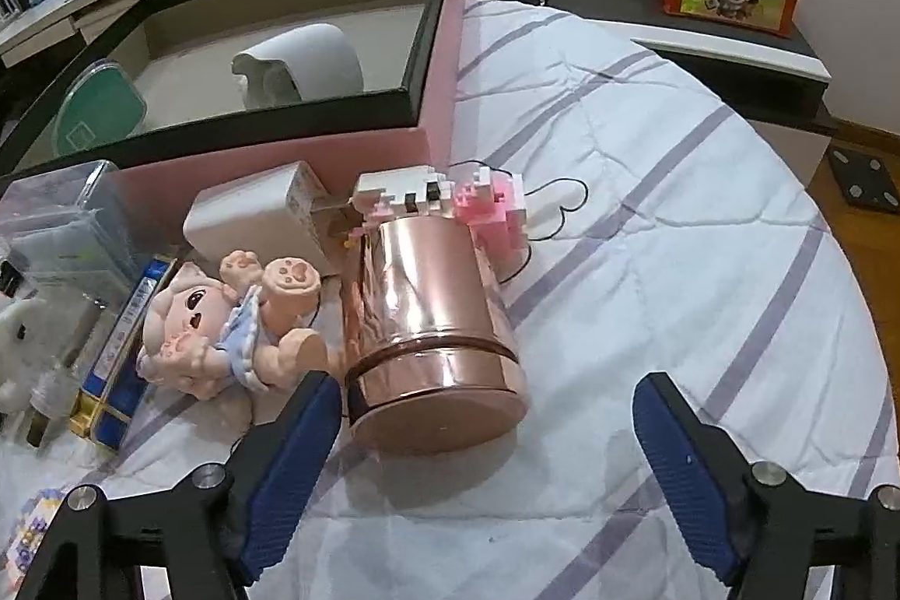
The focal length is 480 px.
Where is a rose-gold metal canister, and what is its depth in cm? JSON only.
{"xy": [432, 322], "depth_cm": 11.0}
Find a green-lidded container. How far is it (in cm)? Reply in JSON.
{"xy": [97, 107], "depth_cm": 21.1}
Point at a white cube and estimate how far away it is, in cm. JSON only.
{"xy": [259, 212], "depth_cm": 13.9}
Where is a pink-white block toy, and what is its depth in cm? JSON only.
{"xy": [446, 198], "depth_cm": 13.8}
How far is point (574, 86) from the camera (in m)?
0.225
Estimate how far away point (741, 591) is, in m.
0.044
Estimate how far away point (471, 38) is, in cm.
26.6
